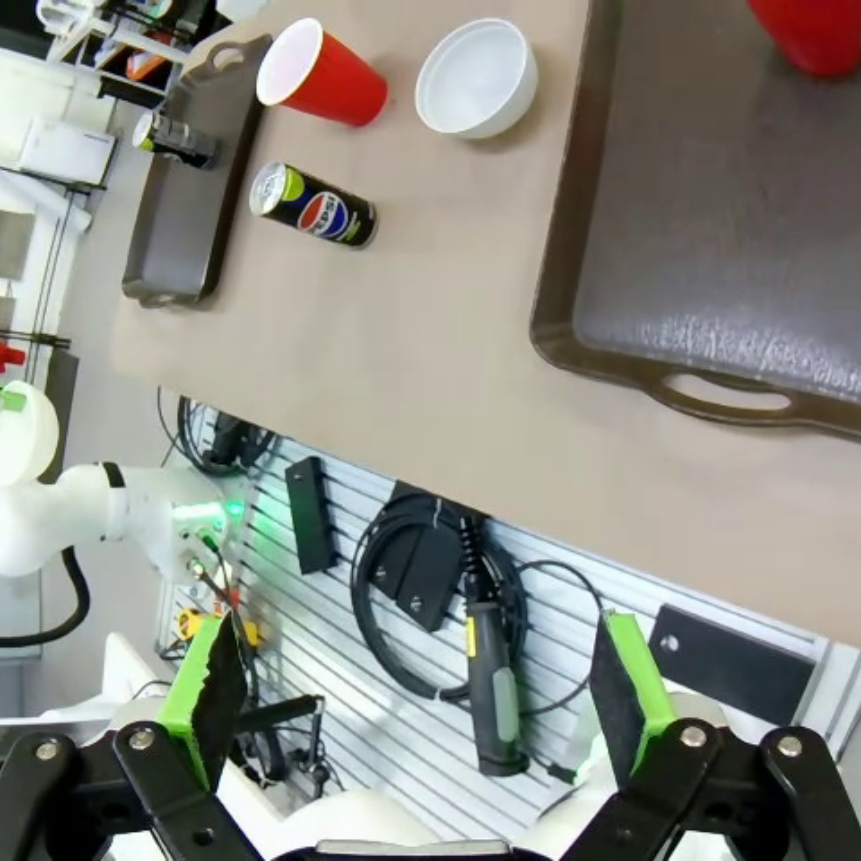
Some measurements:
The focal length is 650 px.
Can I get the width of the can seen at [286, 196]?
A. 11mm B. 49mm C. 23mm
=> B
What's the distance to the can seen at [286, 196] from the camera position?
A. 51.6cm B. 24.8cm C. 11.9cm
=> A
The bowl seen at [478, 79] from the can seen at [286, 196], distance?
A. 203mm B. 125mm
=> A
